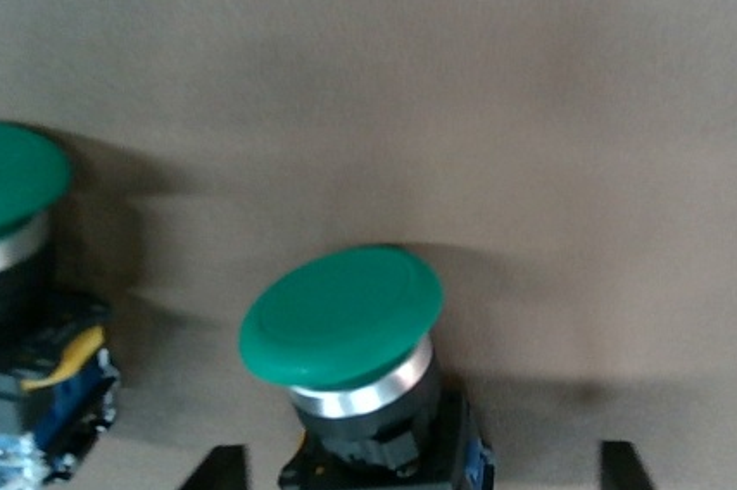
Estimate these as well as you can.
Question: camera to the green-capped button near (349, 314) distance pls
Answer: Its depth is about 121 millimeters.

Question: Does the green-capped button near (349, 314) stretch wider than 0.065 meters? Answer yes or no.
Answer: no

